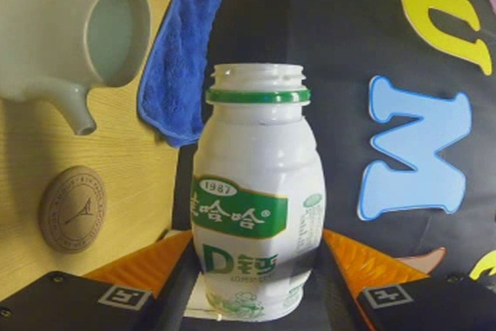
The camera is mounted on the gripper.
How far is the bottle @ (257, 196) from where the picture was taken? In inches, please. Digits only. 3.6
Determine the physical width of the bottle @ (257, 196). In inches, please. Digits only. 2.2
